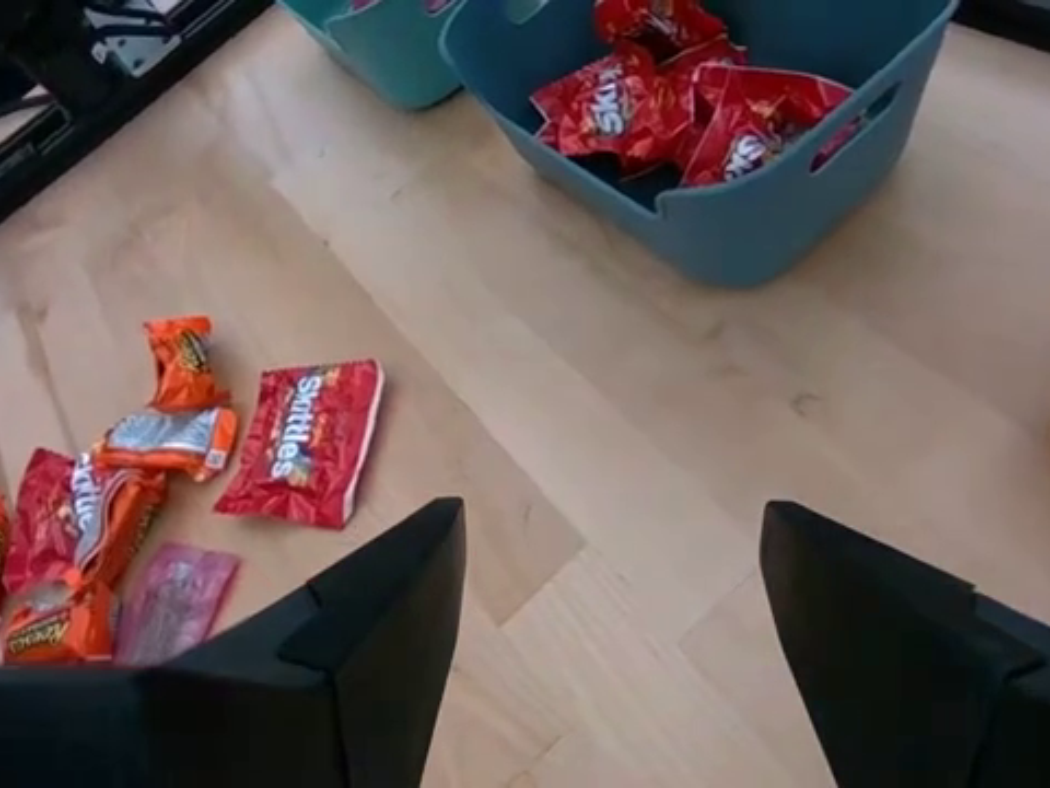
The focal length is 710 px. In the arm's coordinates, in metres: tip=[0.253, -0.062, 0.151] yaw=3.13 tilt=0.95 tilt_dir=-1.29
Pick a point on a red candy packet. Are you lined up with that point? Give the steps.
Red candy packet: pixel (307, 445)
Going straight down, the gripper lands at: (757, 679)
Offset right in the image: about -0.190 m
Offset up in the image: about 0.113 m
Image right, in the arm's axes = (cos(yaw), sin(yaw)) = (cos(3.13), sin(3.13)) = (-1.000, 0.012)
Image up, in the arm's axes = (-sin(yaw), cos(yaw)) = (-0.012, -1.000)
Move = offset right * image right + offset up * image up = -0.190 * (-1.000, 0.012) + 0.113 * (-0.012, -1.000) = (0.189, -0.115) m
New position = tip + move = (0.253, -0.062) + (0.189, -0.115) = (0.442, -0.177) m
Length of the move = sqrt(0.189^2 + (-0.115)^2) = 0.221 m
Lined up (within 0.02 m)? 0.221 >= 0.02, so no
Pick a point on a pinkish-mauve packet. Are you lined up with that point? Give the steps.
Pinkish-mauve packet: pixel (169, 611)
Going straight down, the gripper lands at: (757, 679)
Offset right in the image: about -0.257 m
Offset up in the image: about 0.041 m
Image right, in the arm's axes = (cos(yaw), sin(yaw)) = (cos(3.13), sin(3.13)) = (-1.000, 0.012)
Image up, in the arm's axes = (-sin(yaw), cos(yaw)) = (-0.012, -1.000)
Move = offset right * image right + offset up * image up = -0.257 * (-1.000, 0.012) + 0.041 * (-0.012, -1.000) = (0.257, -0.044) m
New position = tip + move = (0.253, -0.062) + (0.257, -0.044) = (0.510, -0.106) m
Length of the move = sqrt(0.257^2 + (-0.044)^2) = 0.261 m
Lined up (within 0.02 m)? 0.261 >= 0.02, so no
